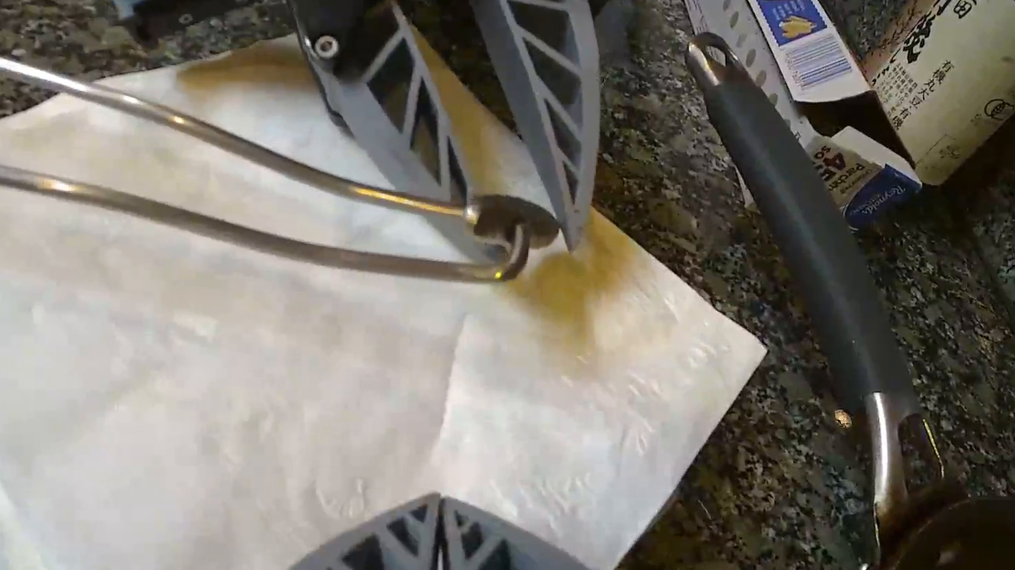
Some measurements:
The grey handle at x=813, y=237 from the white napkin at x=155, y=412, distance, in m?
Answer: Roughly 0.200 m.
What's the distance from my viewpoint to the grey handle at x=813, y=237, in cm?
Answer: Roughly 20.8 cm.
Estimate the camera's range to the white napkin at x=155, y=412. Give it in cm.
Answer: Roughly 11.7 cm.
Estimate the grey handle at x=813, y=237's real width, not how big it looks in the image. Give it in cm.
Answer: Roughly 2.3 cm.
